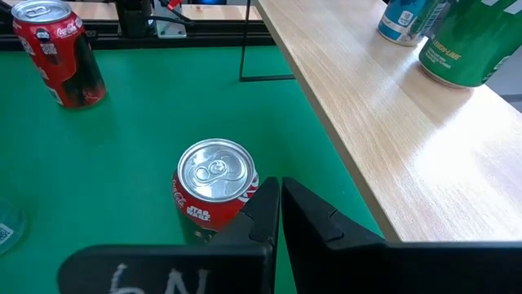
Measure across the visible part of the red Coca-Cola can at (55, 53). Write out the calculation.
Actual span ≈ 6.4 cm
Opposite edges: (36, 65), (85, 36)
Span in the image = √((85 - 36)² + (65 - 36)²) = 57 px
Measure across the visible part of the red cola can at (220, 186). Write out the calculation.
Actual span ≈ 6.0 cm
Opposite edges: (175, 199), (257, 177)
Span in the image = √((257 - 175)² + (199 - 177)²) = 85 px
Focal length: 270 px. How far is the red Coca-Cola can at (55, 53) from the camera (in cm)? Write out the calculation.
Depth = focal length × actual span / span in the image = 270 × 6.4 / 57 = 30.3 cm
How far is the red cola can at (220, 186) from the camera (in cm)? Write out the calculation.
Depth = focal length × actual span / span in the image = 270 × 6.0 / 85 = 19.1 cm
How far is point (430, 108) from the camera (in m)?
0.231
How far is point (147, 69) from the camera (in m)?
0.440
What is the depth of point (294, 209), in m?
0.082
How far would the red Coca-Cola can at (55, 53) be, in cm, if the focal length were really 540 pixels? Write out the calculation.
Depth = focal length × actual span / span in the image = 540 × 6.4 / 57 = 60.6 cm
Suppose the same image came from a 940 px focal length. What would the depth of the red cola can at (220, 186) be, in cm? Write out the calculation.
Depth = focal length × actual span / span in the image = 940 × 6.0 / 85 = 66.4 cm
